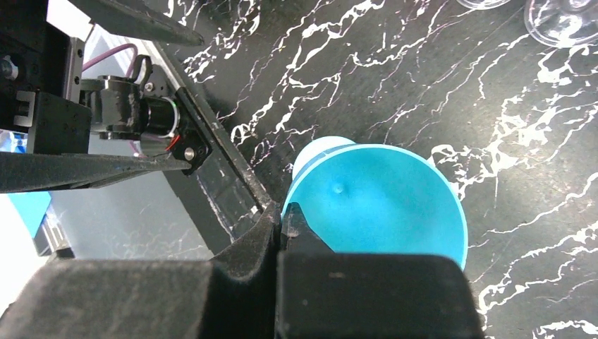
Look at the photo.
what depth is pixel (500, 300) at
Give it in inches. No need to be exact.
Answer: 12 in.
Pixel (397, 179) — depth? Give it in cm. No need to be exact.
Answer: 17 cm.
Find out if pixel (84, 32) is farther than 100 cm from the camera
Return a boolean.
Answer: False
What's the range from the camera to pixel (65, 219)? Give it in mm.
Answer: 708 mm.
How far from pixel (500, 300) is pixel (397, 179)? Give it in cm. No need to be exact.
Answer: 23 cm.
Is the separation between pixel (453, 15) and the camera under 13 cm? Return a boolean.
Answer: False
